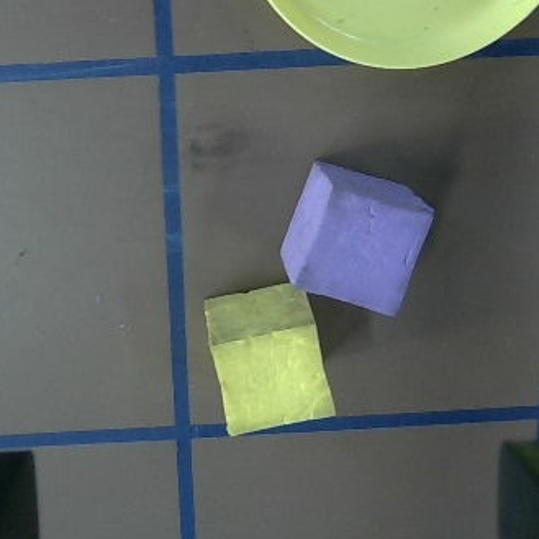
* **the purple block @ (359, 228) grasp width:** 7 centimetres
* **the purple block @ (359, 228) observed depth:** 40 centimetres
